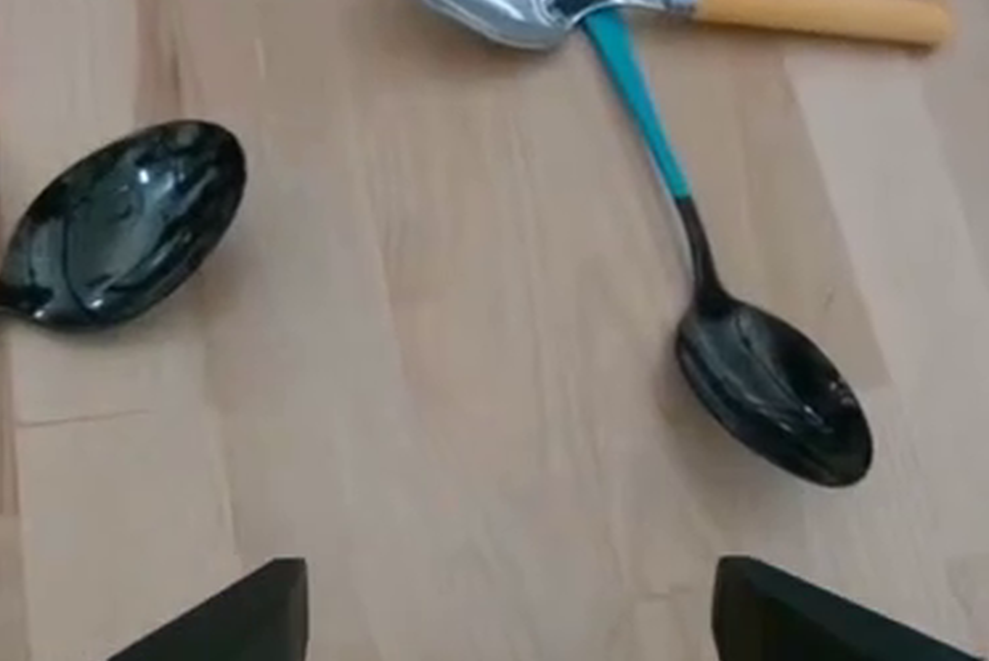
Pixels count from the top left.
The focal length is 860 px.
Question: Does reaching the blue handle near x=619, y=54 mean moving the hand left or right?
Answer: right

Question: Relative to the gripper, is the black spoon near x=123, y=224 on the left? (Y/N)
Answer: Y

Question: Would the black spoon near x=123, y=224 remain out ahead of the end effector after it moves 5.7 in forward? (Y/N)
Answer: N

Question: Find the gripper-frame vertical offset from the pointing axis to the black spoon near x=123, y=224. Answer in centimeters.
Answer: 3.3 cm up

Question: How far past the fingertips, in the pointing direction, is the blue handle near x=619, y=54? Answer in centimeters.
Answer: 18.4 cm

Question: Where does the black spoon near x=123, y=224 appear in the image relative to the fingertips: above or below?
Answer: above

